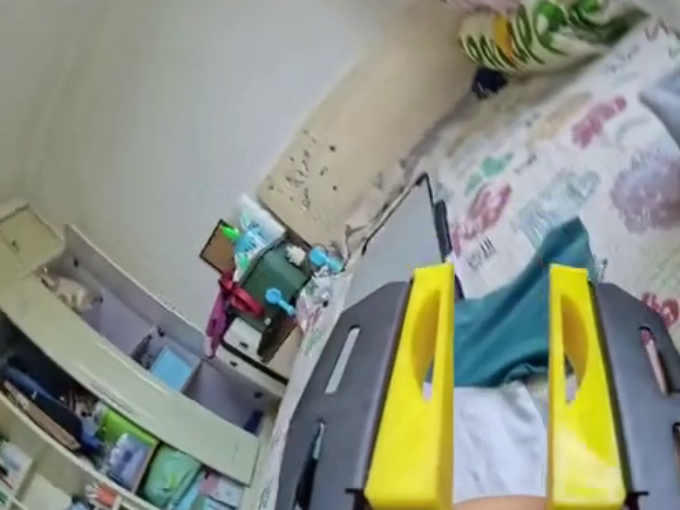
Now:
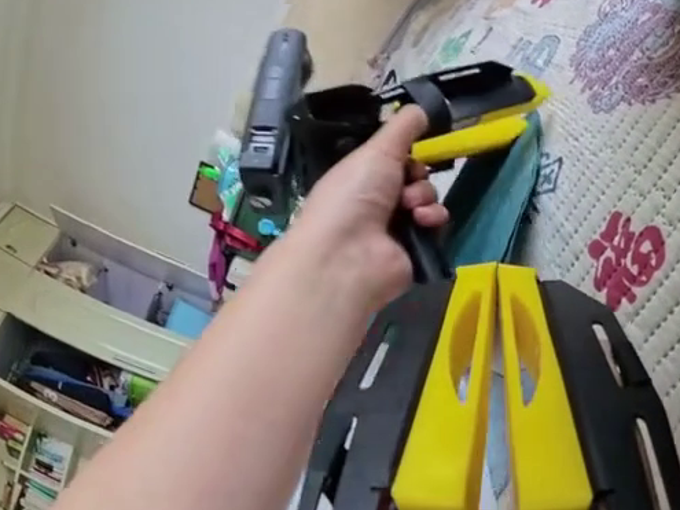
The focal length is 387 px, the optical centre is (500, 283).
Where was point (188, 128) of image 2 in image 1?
[211, 188]
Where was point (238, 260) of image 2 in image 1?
[238, 322]
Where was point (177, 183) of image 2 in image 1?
[192, 235]
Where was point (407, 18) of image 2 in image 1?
[439, 127]
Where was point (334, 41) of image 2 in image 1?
[370, 135]
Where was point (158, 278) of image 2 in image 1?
[152, 321]
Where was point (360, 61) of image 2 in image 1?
[392, 158]
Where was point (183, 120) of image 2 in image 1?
[213, 176]
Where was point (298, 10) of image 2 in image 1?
[341, 97]
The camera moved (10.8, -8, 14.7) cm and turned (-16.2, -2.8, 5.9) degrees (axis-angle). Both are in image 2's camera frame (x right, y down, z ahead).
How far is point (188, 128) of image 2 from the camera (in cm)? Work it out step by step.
Match in image 1: (211, 188)
Lens distortion: too large to triangulate
Depth by eye ≈ 227.1 cm
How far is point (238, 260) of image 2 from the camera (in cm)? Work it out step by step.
Match in image 1: (238, 322)
Lens distortion: too large to triangulate
Depth by eye ≈ 266.8 cm
